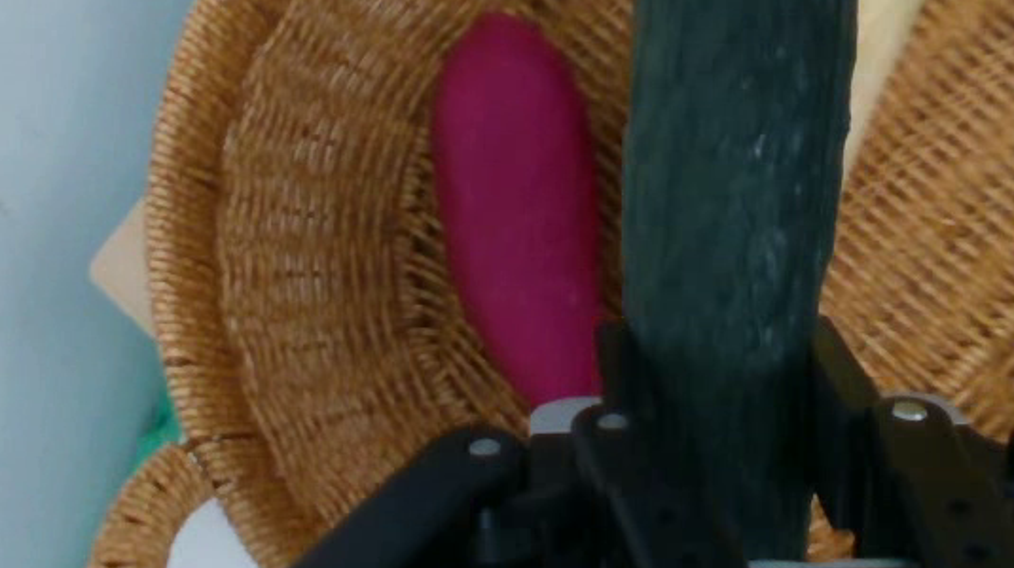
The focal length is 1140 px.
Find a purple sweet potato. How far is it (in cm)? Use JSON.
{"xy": [516, 228], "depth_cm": 30.5}
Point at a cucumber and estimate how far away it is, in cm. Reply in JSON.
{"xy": [743, 142], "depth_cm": 16.4}
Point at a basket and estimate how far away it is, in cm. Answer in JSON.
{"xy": [285, 178], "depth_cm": 33.3}
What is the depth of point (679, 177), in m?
0.17
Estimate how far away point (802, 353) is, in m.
0.18
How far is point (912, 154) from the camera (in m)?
0.33
